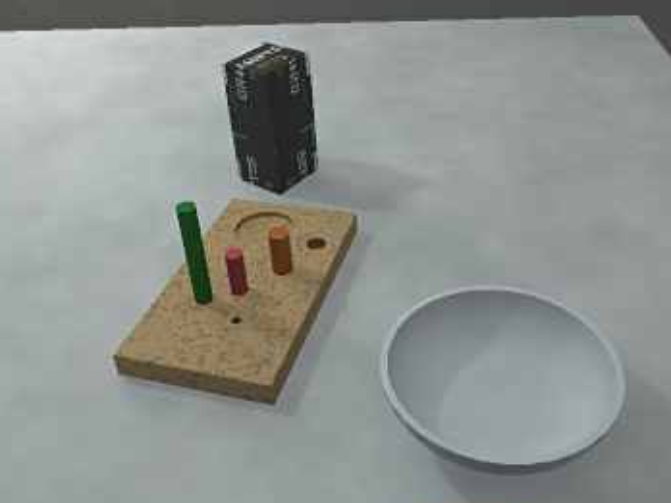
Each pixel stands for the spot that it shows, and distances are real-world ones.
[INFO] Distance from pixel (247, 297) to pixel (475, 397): 117 mm
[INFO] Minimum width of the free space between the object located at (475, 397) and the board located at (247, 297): 45 mm
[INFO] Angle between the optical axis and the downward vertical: 53°
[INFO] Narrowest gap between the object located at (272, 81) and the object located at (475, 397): 151 mm
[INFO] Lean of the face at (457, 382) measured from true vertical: 90°
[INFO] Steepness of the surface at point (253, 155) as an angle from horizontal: 90°
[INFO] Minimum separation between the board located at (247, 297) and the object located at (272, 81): 24 mm
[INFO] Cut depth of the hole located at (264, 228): 3 mm
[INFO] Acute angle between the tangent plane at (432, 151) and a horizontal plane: 0°
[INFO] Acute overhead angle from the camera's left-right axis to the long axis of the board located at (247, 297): 73°
